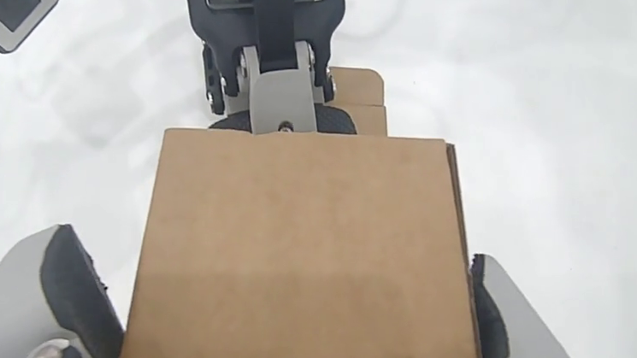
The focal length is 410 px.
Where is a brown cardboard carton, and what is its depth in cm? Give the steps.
Location: (302, 296)
Endpoints: (136, 281), (469, 293)
Size in pixels = √((469 − 136)² + (293 − 281)²) = 333 px
Real size ≈ 8.0 cm
Depth = focal length × real size / size in pixels = 410 × 8.0 / 333 = 9.8 cm
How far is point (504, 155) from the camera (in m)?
0.209
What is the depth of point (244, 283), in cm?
9.9
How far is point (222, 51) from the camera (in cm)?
12.5
